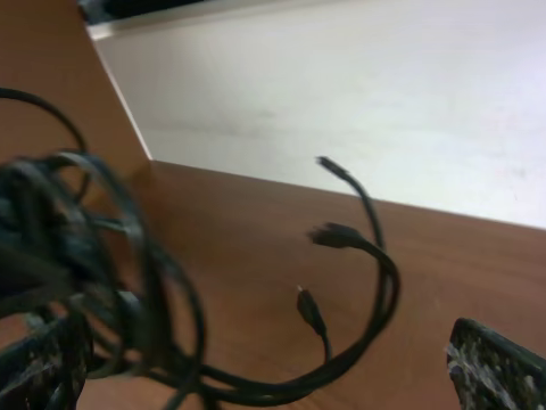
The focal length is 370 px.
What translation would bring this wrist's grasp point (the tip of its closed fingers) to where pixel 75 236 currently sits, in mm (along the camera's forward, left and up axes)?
(69, 88, 20)

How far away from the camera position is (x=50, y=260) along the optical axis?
0.539 ft

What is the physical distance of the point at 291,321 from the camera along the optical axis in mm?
548

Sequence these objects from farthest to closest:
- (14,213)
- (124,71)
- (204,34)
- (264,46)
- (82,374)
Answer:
(124,71) > (204,34) > (264,46) > (14,213) > (82,374)

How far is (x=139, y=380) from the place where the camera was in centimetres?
52.7

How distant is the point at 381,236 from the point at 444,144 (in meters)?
0.18

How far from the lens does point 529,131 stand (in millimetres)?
500

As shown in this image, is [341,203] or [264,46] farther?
[341,203]

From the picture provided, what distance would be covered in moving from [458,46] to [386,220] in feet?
1.01

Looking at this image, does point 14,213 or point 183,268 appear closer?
point 14,213

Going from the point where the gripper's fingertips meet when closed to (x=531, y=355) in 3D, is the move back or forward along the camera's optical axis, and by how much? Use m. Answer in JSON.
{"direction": "back", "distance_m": 0.023}

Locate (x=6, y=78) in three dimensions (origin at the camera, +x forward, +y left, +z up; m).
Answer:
(0.789, 0.575, 0.273)

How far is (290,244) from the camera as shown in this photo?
0.69 m

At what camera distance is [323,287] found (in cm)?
58.6

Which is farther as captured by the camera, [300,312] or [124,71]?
[124,71]

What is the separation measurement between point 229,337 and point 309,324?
123mm

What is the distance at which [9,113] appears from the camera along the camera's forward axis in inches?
31.80

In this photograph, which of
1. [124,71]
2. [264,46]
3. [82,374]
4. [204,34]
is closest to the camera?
[82,374]

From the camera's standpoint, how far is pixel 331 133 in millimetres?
695

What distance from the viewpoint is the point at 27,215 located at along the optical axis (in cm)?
16.7

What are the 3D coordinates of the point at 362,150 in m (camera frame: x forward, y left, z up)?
(0.678, -0.164, 0.099)

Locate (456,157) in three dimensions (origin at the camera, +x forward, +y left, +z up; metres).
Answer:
(0.582, -0.291, 0.075)

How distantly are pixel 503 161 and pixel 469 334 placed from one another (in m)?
0.55

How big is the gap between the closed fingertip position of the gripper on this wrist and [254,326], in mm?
488

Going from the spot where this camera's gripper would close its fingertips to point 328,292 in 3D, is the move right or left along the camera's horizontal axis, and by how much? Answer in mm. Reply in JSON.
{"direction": "right", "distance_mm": 86}

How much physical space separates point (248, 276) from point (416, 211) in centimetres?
32.6

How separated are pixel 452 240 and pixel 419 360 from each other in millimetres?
223
